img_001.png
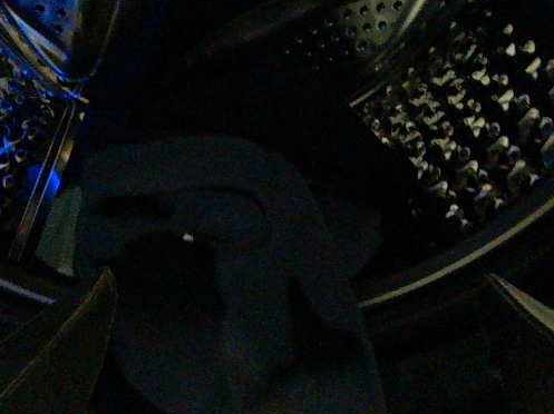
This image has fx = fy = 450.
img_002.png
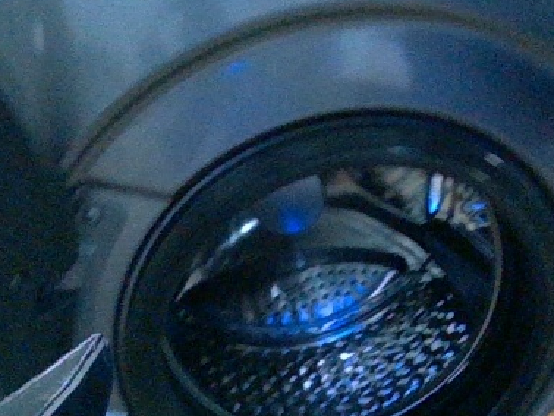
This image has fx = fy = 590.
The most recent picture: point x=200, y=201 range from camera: 37.8 cm
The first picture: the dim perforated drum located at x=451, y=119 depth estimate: 44.4 cm
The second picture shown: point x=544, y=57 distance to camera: 35.7 cm
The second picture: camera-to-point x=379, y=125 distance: 37.1 cm
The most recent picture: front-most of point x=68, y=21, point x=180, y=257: point x=68, y=21
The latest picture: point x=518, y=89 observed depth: 36.7 cm
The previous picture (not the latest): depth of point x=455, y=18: 49.0 cm
